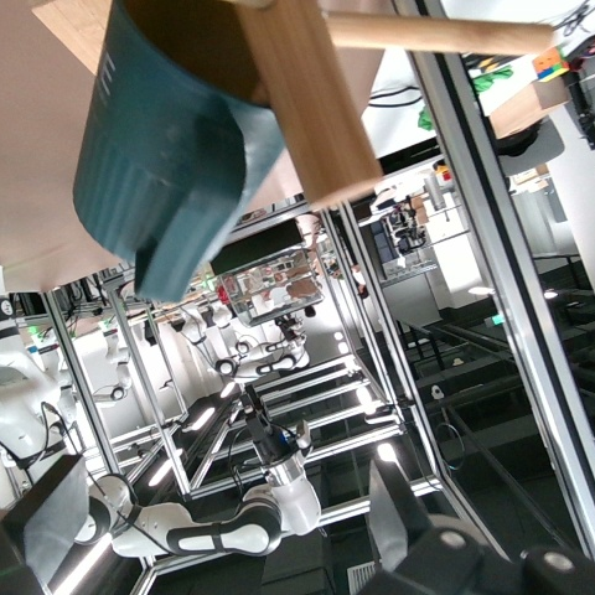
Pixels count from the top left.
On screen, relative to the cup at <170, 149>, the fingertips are lower.
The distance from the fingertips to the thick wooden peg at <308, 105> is 12.4 centimetres.
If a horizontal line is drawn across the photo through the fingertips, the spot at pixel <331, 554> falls below it.
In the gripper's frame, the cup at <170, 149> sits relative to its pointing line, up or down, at 11.2 centimetres up.
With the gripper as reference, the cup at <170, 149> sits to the left.
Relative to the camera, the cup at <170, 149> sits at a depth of 15.4 centimetres.
